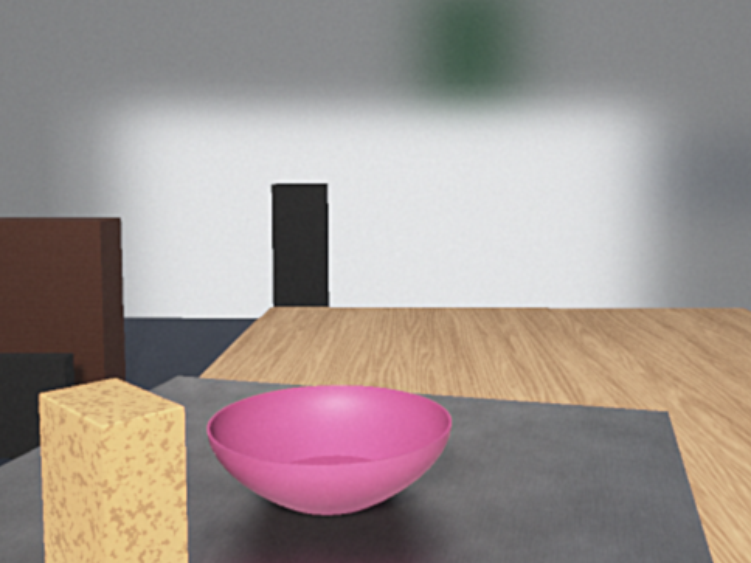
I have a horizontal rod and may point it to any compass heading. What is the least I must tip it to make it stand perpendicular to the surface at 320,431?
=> 48°.
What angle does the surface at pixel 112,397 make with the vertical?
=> 90°.
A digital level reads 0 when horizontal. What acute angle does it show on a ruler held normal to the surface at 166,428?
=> 0°.
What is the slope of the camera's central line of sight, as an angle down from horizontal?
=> 9°.
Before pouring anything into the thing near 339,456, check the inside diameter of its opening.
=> 140 millimeters.
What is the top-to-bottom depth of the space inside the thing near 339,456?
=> 37 millimeters.
